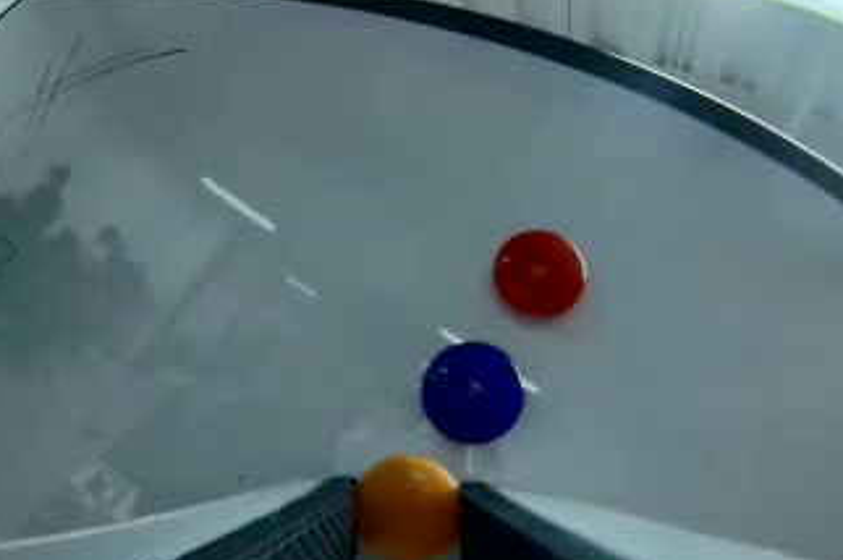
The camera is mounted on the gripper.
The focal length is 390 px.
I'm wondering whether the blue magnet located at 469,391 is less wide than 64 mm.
Yes
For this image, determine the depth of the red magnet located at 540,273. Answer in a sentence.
The red magnet located at 540,273 sits 111 mm from the camera.
